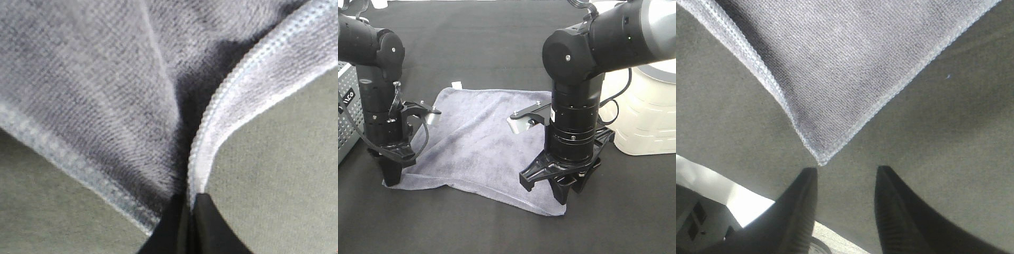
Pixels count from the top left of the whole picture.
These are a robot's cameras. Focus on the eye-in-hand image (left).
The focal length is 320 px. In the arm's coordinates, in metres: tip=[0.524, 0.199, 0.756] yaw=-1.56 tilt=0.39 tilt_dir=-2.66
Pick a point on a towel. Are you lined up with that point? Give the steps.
Towel: pixel (97, 88)
Where the gripper would land: (181, 190)
Offset right in the image ≈ -0.027 m
Offset up in the image ≈ 0.044 m
Image right, in the arm's axes = (cos(yaw), sin(yaw)) = (cos(-1.56), sin(-1.56)) = (0.011, -1.000)
Image up, in the arm's axes = (-sin(yaw), cos(yaw)) = (1.000, 0.011)
Move = offset right × image right + offset up × image up = -0.027 × (0.011, -1.000) + 0.044 × (1.000, 0.011) = (0.044, 0.027) m
Goal = tip + move = (0.524, 0.199) + (0.044, 0.027) = (0.568, 0.226) m
Length of the move = √(0.044² + 0.027²) = 0.052 m
Lined up (within 0.02 m)? 0.052 ≥ 0.02, so no
